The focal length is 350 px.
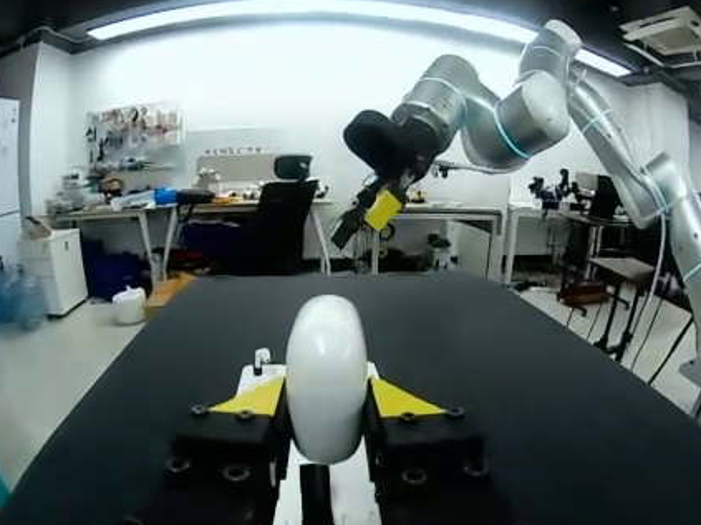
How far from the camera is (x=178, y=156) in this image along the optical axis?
9.492 ft

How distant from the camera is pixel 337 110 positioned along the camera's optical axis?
299.5 cm

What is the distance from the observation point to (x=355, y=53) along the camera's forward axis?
2902 millimetres

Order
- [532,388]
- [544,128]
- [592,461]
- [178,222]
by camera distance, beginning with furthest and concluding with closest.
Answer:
1. [178,222]
2. [544,128]
3. [532,388]
4. [592,461]

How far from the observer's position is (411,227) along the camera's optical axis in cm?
335.1

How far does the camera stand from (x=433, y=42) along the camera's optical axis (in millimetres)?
2952

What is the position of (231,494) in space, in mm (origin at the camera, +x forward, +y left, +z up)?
(57, 24, -48)

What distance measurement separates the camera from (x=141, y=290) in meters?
2.132

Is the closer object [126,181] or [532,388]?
[532,388]

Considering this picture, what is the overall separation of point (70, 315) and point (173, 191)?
52.63 inches

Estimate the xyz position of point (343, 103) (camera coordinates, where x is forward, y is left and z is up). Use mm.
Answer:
(2990, 50, 1463)

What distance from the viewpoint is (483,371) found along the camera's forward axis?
0.407 metres

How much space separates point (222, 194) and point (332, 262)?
1.240 metres

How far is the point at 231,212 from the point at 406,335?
94.60 inches

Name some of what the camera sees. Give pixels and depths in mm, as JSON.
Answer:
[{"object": "case", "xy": [327, 371], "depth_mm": 87}]

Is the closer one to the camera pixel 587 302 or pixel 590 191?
pixel 587 302

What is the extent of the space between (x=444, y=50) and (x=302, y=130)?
1.691 meters

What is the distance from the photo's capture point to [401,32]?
2900 millimetres
